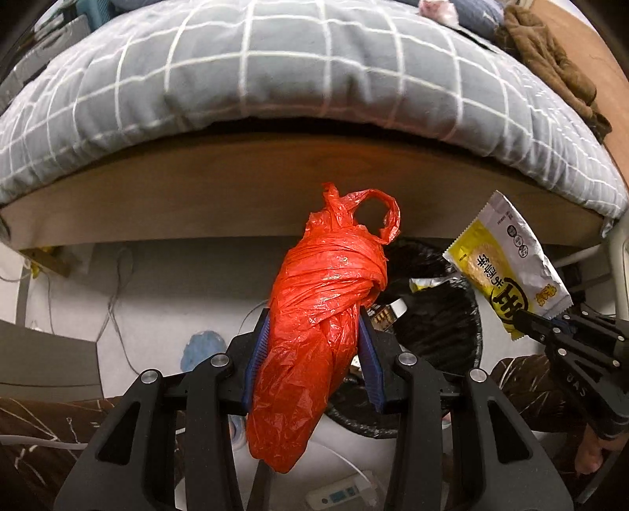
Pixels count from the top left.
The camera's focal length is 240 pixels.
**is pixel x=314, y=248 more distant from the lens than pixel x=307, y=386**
yes

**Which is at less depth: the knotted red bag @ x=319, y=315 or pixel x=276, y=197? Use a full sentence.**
From the camera's viewpoint, the closer of the knotted red bag @ x=319, y=315 and pixel x=276, y=197 is the knotted red bag @ x=319, y=315.

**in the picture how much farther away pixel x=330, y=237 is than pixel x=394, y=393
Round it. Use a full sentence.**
Along the optical axis, pixel x=330, y=237 is offset behind pixel x=394, y=393 by 2 inches.

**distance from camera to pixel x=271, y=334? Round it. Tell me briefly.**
The depth of pixel x=271, y=334 is 4 inches.

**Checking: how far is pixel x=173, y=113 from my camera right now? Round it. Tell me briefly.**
From the lens, pixel x=173, y=113 is about 4 inches away.

